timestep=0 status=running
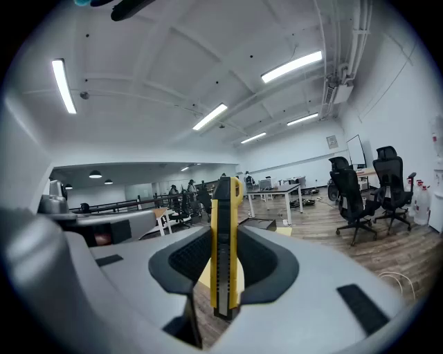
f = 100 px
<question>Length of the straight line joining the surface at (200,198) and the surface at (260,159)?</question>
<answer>3.90 meters.</answer>
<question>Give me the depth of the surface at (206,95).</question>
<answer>2.49 meters.</answer>
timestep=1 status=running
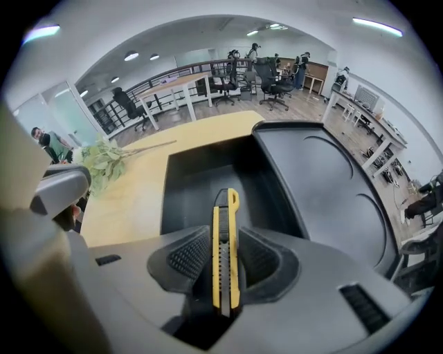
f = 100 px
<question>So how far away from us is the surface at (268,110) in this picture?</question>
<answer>1.80 meters.</answer>
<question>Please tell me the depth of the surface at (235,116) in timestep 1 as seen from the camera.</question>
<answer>0.31 meters.</answer>
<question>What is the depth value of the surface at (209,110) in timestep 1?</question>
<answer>1.94 meters.</answer>
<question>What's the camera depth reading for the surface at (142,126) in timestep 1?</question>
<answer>2.08 meters.</answer>
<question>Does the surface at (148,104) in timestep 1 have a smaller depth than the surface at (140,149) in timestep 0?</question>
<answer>Yes.</answer>
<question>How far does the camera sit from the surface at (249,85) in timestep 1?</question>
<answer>2.08 meters.</answer>
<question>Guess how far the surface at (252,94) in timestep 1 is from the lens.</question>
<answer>2.36 meters.</answer>
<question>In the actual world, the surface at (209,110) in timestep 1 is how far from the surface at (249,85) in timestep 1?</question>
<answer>1.29 meters.</answer>
